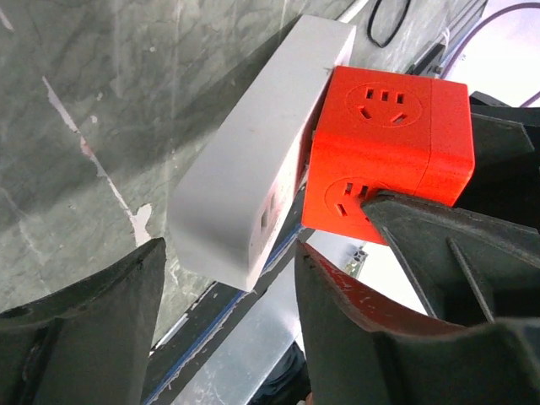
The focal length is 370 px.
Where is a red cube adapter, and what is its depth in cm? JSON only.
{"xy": [392, 143], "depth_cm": 13.8}
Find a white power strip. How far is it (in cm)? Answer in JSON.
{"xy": [233, 194], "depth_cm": 12.6}
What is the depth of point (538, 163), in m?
0.185
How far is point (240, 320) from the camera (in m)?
0.404
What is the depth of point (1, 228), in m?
0.133
